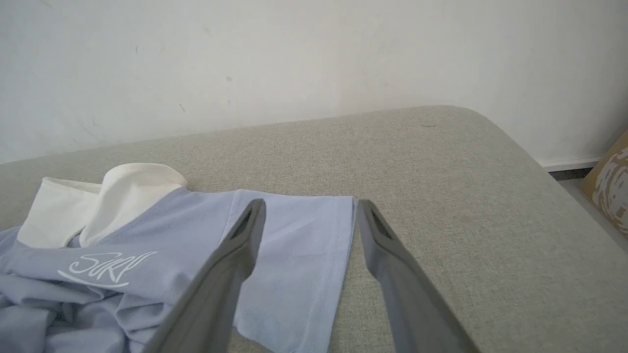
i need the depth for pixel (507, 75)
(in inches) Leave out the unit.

19

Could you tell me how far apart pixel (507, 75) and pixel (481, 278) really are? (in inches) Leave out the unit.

19

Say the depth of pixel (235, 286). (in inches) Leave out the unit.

3

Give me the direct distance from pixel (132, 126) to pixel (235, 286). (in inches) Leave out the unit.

25

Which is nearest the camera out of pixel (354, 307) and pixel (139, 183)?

pixel (354, 307)

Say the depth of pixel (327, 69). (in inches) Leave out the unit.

19

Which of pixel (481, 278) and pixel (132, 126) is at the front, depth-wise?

pixel (481, 278)

